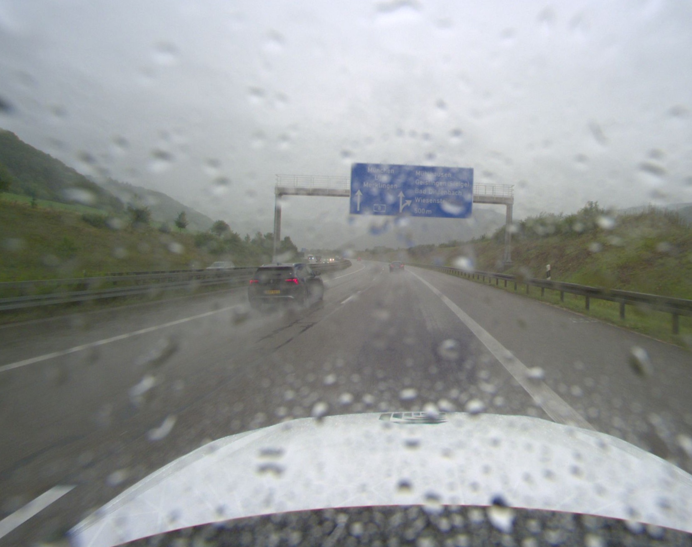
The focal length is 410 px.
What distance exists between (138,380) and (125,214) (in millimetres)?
76466

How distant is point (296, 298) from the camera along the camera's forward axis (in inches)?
477

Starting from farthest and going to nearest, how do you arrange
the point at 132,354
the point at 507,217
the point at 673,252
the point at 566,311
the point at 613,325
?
the point at 507,217, the point at 673,252, the point at 566,311, the point at 613,325, the point at 132,354

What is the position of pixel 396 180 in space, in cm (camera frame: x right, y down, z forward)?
(472, -822, 3553)

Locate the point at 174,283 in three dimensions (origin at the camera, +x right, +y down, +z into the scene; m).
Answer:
(-8.36, 0.43, 22.05)

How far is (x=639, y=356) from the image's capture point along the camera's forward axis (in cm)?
543

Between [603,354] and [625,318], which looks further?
[625,318]

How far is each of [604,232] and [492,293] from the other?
10.7 m

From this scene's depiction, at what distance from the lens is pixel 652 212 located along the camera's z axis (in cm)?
2404

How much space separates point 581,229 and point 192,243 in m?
71.8

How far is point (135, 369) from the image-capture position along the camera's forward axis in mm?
6327

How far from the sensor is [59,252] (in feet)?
155

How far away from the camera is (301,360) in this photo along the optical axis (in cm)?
659

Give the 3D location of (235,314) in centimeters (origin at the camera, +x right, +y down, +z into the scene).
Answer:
(-297, 112, 1210)

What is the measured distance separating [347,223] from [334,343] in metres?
28.9

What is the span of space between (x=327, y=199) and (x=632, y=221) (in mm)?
23773

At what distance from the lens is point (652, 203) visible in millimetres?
24177

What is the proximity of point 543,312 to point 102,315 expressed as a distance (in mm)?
14616

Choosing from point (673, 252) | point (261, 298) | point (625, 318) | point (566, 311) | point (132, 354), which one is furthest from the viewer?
point (673, 252)

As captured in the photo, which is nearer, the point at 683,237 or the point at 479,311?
the point at 683,237

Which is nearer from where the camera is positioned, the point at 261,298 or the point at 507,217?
the point at 261,298

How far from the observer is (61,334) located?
14234 millimetres

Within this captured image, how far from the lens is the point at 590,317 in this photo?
9173 mm
